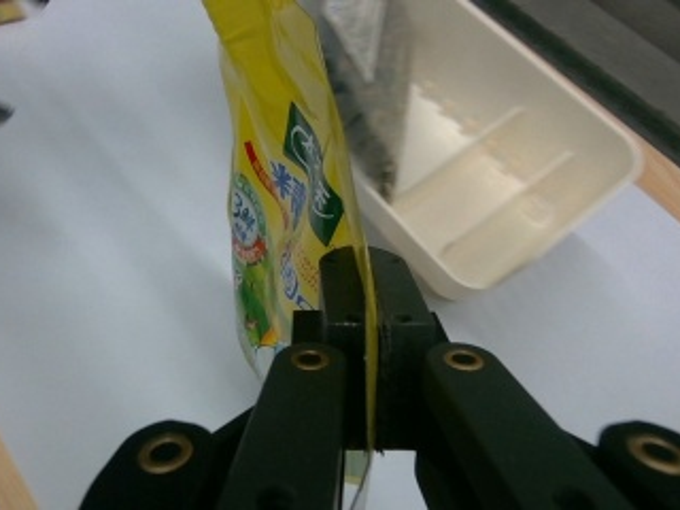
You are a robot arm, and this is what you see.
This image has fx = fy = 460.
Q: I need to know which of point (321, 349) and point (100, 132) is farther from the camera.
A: point (100, 132)
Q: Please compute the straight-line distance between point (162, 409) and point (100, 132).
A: ~23.1 centimetres
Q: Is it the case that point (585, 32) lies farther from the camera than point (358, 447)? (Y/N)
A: Y
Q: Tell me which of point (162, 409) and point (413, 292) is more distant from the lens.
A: point (162, 409)
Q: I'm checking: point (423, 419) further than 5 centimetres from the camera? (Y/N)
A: Y
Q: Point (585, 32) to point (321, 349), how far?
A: ~162.5 centimetres
